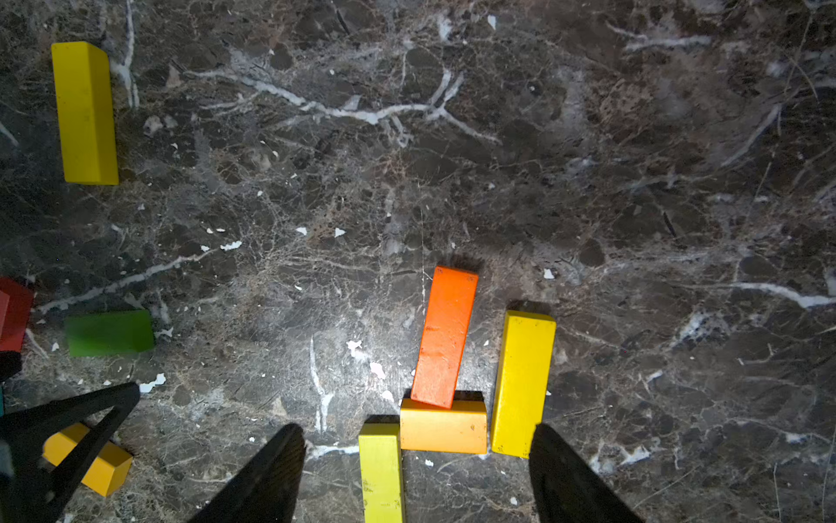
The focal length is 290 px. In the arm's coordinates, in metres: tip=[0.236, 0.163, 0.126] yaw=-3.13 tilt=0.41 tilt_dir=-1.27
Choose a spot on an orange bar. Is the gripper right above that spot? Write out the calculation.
Orange bar: pixel (446, 337)
Going straight down, the gripper lands at: (435, 336)
Gap right in the picture ≈ 0.007 m
Gap up in the picture ≈ 0.000 m
Picture right, in the arm's axes = (cos(yaw), sin(yaw)) = (cos(-3.13), sin(-3.13)) = (-1.000, -0.012)
Picture up, in the arm's axes = (-sin(yaw), cos(yaw)) = (0.012, -1.000)
Move = gap right · picture right + gap up · picture up = 0.007 · (-1.000, -0.012) + 0.000 · (0.012, -1.000) = (-0.007, 0.000) m
New position = tip + move = (0.236, 0.163) + (-0.007, 0.000) = (0.229, 0.163) m
Length of the move = √((-0.007)² + 0.000²) = 0.007 m
Lined up (within 0.02 m)? 0.007 < 0.02, so yes
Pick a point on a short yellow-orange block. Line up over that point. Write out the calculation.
Short yellow-orange block: pixel (443, 430)
Going straight down, the gripper lands at: (435, 336)
Gap right in the picture ≈ 0.006 m
Gap up in the picture ≈ -0.062 m
Picture right, in the arm's axes = (cos(yaw), sin(yaw)) = (cos(-3.13), sin(-3.13)) = (-1.000, -0.012)
Picture up, in the arm's axes = (-sin(yaw), cos(yaw)) = (0.012, -1.000)
Move = gap right · picture right + gap up · picture up = 0.006 · (-1.000, -0.012) + (-0.062) · (0.012, -1.000) = (-0.007, 0.062) m
New position = tip + move = (0.236, 0.163) + (-0.007, 0.062) = (0.229, 0.225) m
Length of the move = √((-0.007)² + 0.062²) = 0.062 m
Lined up before moving (within 0.02 m)? 0.062 ≥ 0.02, so no
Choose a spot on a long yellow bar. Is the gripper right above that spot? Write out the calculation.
Long yellow bar: pixel (382, 475)
Going straight down, the gripper lands at: (435, 336)
Gap right in the picture ≈ -0.038 m
Gap up in the picture ≈ -0.098 m
Picture right, in the arm's axes = (cos(yaw), sin(yaw)) = (cos(-3.13), sin(-3.13)) = (-1.000, -0.012)
Picture up, in the arm's axes = (-sin(yaw), cos(yaw)) = (0.012, -1.000)
Move = gap right · picture right + gap up · picture up = -0.038 · (-1.000, -0.012) + (-0.098) · (0.012, -1.000) = (0.037, 0.098) m
New position = tip + move = (0.236, 0.163) + (0.037, 0.098) = (0.273, 0.261) m
Length of the move = √(0.037² + 0.098²) = 0.105 m
Lined up (within 0.02 m)? 0.105 ≥ 0.02, so no
